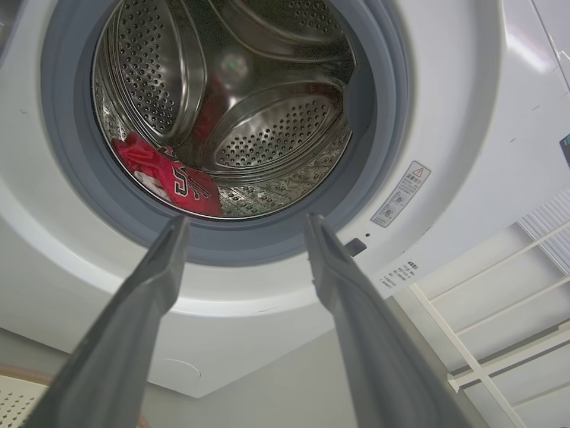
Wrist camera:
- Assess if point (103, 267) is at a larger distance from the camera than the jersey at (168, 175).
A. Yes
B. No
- B
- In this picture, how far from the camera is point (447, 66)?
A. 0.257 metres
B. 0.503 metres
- A
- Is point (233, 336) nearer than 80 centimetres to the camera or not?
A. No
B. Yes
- B
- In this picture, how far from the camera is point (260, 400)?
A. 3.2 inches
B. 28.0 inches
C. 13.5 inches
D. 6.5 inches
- B
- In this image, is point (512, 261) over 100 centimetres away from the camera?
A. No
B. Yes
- B
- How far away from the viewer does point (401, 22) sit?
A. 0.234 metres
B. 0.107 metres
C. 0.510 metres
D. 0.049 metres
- A
